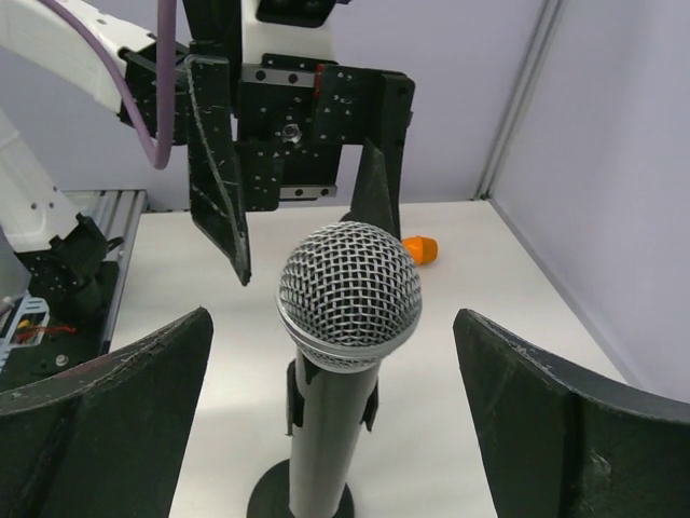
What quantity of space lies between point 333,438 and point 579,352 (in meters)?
0.561

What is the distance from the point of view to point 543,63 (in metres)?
0.771

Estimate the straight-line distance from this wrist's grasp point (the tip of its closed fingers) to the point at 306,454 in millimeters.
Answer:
105

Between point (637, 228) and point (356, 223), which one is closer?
point (356, 223)

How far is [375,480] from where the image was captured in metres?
0.463

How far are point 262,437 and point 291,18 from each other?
0.426 metres

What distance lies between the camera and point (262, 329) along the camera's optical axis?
0.600m

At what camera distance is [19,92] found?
66.0 cm

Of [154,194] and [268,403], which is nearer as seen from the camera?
[268,403]

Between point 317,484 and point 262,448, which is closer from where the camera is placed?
point 317,484

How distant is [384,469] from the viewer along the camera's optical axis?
0.473 metres

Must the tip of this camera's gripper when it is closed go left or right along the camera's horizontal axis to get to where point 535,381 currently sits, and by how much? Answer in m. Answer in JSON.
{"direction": "right", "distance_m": 0.044}

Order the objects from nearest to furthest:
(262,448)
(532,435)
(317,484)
(532,435), (317,484), (262,448)

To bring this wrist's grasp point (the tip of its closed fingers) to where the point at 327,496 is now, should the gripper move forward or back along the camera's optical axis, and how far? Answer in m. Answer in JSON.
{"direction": "forward", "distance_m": 0.104}

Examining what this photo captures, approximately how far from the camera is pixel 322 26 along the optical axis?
0.251 metres

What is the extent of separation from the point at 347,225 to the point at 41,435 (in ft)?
0.352

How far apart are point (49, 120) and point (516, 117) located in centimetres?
85.2

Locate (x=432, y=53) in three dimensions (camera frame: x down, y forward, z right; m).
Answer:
(-0.374, 0.752, 0.158)

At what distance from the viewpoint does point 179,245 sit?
0.710 meters

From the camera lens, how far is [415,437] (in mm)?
505

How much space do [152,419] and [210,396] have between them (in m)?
0.451

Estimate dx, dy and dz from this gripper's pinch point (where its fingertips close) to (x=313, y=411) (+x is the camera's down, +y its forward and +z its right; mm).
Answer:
(46, 38, -10)

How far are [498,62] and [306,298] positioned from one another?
0.809 meters

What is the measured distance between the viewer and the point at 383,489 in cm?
45.7

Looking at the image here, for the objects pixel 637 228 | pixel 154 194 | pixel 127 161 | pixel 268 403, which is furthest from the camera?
pixel 154 194

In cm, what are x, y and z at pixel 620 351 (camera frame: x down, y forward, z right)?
(13.7, 64.6, 42.6)

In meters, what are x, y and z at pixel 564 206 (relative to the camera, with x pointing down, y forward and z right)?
(-0.100, 0.748, 0.391)
